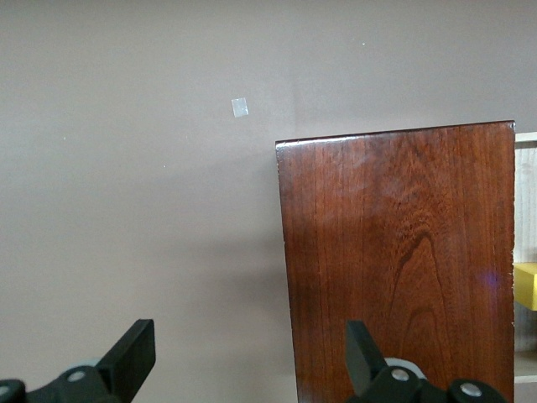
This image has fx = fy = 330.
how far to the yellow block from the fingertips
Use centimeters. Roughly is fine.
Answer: 43 centimeters
